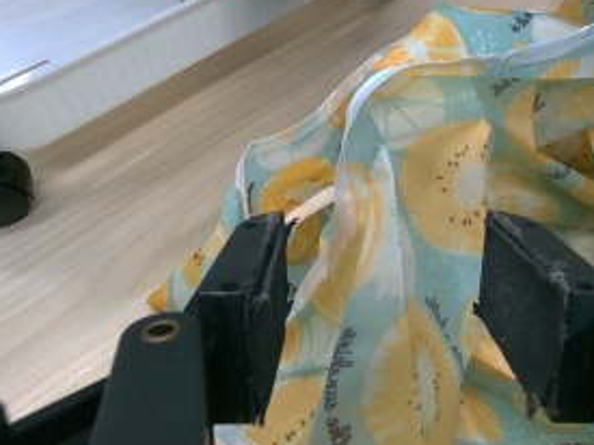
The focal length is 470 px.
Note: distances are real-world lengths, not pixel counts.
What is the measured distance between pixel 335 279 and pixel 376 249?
2.0cm

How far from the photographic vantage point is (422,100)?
0.503ft

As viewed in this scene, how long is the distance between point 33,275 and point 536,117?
10.00 inches

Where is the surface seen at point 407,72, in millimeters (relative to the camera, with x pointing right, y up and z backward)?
(34, 47, -141)

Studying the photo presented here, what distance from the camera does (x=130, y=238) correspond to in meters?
0.259

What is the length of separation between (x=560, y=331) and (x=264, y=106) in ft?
0.885

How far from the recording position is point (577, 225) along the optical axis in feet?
0.706

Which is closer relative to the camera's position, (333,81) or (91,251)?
(91,251)

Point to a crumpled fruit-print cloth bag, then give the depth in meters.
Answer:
(560,139), 0.207 meters

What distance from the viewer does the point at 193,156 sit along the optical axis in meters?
0.292

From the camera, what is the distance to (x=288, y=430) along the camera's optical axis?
15.5cm

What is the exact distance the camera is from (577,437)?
15.4 cm

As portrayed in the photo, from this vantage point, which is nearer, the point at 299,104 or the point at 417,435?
the point at 417,435

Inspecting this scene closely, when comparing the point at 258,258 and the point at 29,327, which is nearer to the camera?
the point at 258,258

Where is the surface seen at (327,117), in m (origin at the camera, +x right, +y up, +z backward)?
(0.012, 0.041, -0.181)

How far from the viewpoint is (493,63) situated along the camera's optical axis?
5.95 inches

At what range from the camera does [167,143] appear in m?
0.300

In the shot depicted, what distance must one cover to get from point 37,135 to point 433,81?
0.632ft
